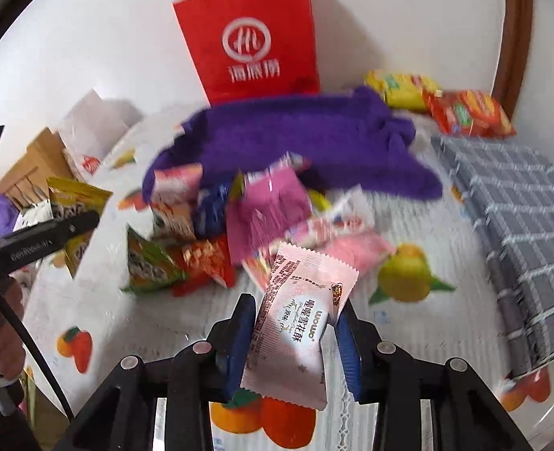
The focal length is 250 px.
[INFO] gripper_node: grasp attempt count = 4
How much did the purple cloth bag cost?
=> Can't tell from the photo.
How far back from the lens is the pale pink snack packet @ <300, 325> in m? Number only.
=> 0.098
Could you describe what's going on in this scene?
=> A dark gripper is holding a pale pink packet with white lettering above a table covered in a fruit-patterned cloth. Behind it lies a pile of colourful snack packets in front of an open purple bag, with a red packet standing at the back. Part of another dark gripper is visible at the left edge, near a gold-coloured packet.
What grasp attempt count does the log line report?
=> The log reports a grasp attempt count of 4.
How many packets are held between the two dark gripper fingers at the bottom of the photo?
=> The gripper is holding one packet.
